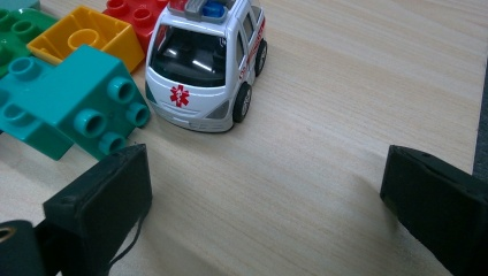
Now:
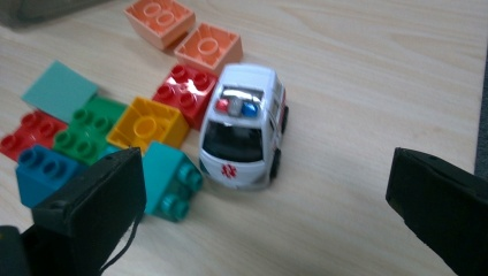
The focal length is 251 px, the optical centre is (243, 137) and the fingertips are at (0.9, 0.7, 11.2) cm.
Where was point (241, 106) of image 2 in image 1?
[203, 1]
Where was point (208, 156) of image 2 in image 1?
[156, 76]
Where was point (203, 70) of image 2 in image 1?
out of view
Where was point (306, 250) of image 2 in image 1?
[268, 209]
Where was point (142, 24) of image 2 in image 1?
out of view
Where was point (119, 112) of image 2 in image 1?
[53, 23]
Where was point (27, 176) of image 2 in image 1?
out of view
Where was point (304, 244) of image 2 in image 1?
[266, 201]
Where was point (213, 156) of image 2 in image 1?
[162, 77]
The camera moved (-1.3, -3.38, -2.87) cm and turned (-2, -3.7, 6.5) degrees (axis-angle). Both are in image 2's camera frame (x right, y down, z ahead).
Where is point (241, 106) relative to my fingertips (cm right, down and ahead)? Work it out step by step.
In image 1: (203, 1)
Lens distortion: small
Corrected for the turn = (203, 1) rotated by (2, 3.7, -6.5) degrees = (203, -4)
Disparity in y = -4 − 106 = -110 px
Pixels from centre = -4 − 137 = -141 px
Depth = (focal length × move down − pixels from centre × move ahead) ÷ disparity = (251 × (-3.38) − (-141) × (-2.87)) ÷ (-110) = (-848.38 − 404.67) ÷ (-110) = -1253.05 ÷ (-110) = 11.4 cm
Right of the camera = (x − centre x) × depth ÷ focal length = (241 − 243) × 11.4 ÷ 251 = -0.1 cm
Down from the camera = (y − centre y) × depth ÷ focal length = (106 − 137) × 11.4 ÷ 251 = -1.4 cm
From the fingertips = (right, down, depth) − fingertips = (-0.1, -1.4, 11.4) − (0.9, 0.7, 11.2) = (-1.0, -2.1, 0.2) cm
Would closing now pinch that exact spot? no
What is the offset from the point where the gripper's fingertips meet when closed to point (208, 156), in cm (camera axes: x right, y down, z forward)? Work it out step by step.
In image 1: (156, 76)
Lens distortion: small
Corrected for the turn = (156, 76) rotated by (2, 3.7, -6.5) degrees = (166, 77)
Disparity in y = 77 − 156 = -79 px
Pixels from centre = 77 − 137 = -60 px
Depth = (focal length × move down − pixels from centre × move ahead) ÷ disparity = (251 × (-3.38) − (-60) × (-2.87)) ÷ (-79) = (-848.38 − 172.2) ÷ (-79) = -1020.58 ÷ (-79) = 12.9 cm
Right of the camera = (x − centre x) × depth ÷ focal length = (208 − 243) × 12.9 ÷ 251 = -1.8 cm
Down from the camera = (y − centre y) × depth ÷ focal length = (156 − 137) × 12.9 ÷ 251 = 1.0 cm
From the fingertips = (right, down, depth) − fingertips = (-1.8, 1.0, 12.9) − (0.9, 0.7, 11.2) = (-2.7, 0.3, 1.7) cm
Would closing now pinch that exact spot? maybe
